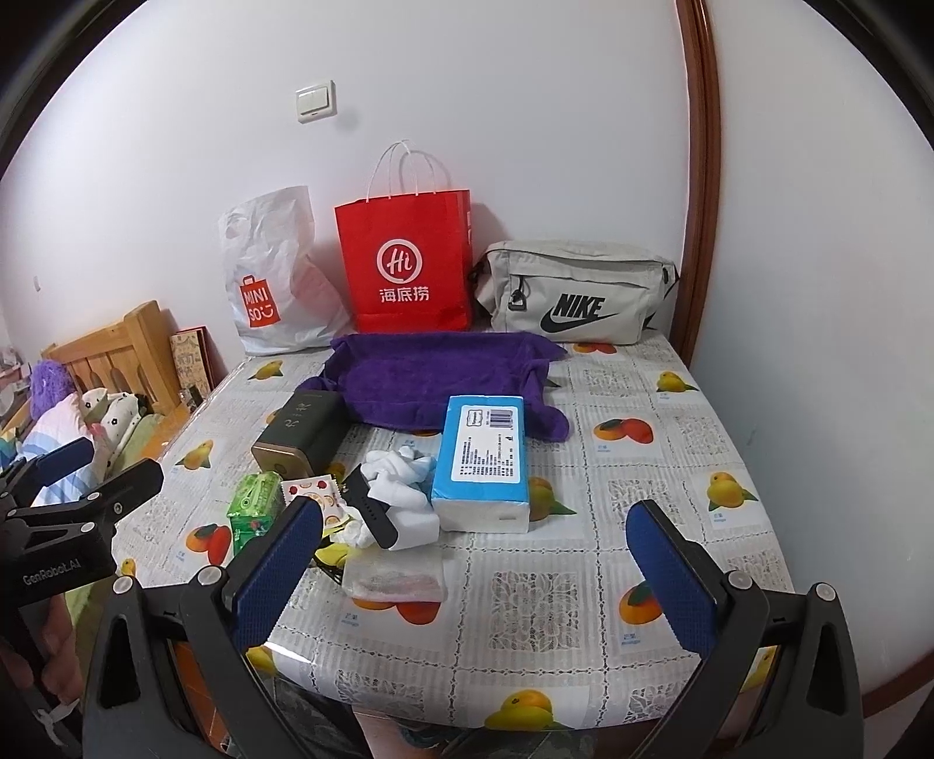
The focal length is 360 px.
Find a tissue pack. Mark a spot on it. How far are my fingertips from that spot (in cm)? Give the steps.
Where the fingertips would meet: at (477, 495), depth ≈ 12.9 cm
Tissue pack: at (484, 462), depth ≈ 34.4 cm
Ahead = object depth - fingertip depth = 34.4 - 12.9 = 21.5 cm
Right of the fingertips ≈ 0.8 cm
Down from the fingertips ≈ 2.7 cm
Straight-line distance = √(ahead² + right² + down²) = √(21.5² + 0.8² + 2.7²) = 21.7 cm
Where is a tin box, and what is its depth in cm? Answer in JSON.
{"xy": [298, 432], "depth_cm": 38.4}
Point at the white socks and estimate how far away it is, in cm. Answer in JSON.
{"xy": [401, 490], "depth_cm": 30.6}
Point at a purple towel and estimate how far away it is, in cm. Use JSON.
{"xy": [432, 376], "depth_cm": 56.9}
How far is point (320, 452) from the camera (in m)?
0.40
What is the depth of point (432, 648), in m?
0.25
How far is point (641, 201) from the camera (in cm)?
62.2
